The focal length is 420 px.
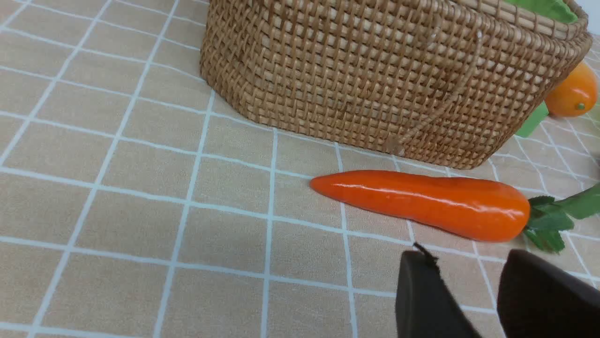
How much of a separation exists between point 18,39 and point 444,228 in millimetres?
302

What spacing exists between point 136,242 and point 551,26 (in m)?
0.27

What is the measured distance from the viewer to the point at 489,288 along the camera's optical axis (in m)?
0.27

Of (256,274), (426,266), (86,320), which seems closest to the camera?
(426,266)

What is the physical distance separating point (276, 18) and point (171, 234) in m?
0.13

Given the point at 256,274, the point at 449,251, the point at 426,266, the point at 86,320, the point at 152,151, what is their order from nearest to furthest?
the point at 426,266, the point at 86,320, the point at 256,274, the point at 152,151, the point at 449,251

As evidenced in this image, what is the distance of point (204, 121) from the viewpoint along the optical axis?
0.28 metres

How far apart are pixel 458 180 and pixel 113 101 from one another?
0.23 meters

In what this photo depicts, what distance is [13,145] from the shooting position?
0.720 feet

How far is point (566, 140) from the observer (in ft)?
1.44

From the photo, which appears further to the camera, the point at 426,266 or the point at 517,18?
the point at 517,18

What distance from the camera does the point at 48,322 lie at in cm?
17.0

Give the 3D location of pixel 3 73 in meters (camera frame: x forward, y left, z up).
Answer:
(0.250, 0.176, 0.059)

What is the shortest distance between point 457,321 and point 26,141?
0.23 m

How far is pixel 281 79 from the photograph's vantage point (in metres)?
0.27

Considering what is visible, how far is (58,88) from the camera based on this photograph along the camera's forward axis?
256 mm

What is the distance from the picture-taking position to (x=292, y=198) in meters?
0.26

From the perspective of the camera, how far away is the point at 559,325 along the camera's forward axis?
89 millimetres

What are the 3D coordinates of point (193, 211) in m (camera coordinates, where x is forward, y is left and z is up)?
(0.229, 0.059, -0.020)

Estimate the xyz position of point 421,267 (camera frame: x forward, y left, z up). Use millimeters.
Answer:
(103, -29, -23)

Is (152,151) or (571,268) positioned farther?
(571,268)

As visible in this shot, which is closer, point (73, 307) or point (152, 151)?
point (73, 307)

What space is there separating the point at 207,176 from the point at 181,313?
0.274 ft
